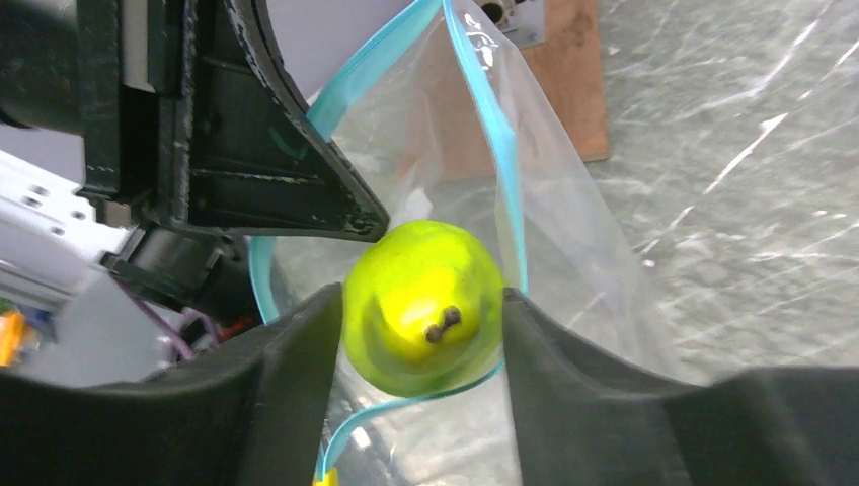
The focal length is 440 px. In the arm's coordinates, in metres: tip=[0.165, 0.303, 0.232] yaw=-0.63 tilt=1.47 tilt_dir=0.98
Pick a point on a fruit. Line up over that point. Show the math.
Fruit: at (425, 305)
Going straight down, the gripper lands at: (420, 296)
Gap right in the image ≈ 0.002 m
Gap up in the image ≈ -0.005 m
Image right, in the arm's axes = (cos(yaw), sin(yaw)) = (cos(-0.63), sin(-0.63)) = (0.808, -0.589)
Image up, in the arm's axes = (-sin(yaw), cos(yaw)) = (0.589, 0.808)
Move = gap right * image right + gap up * image up = 0.002 * (0.808, -0.589) + (-0.005) * (0.589, 0.808) = (-0.001, -0.005) m
New position = tip + move = (0.165, 0.303) + (-0.001, -0.005) = (0.164, 0.298) m
Length of the move = sqrt((-0.001)^2 + (-0.005)^2) = 0.005 m
Lined up already (within 0.02 m)? 0.005 < 0.02, so yes
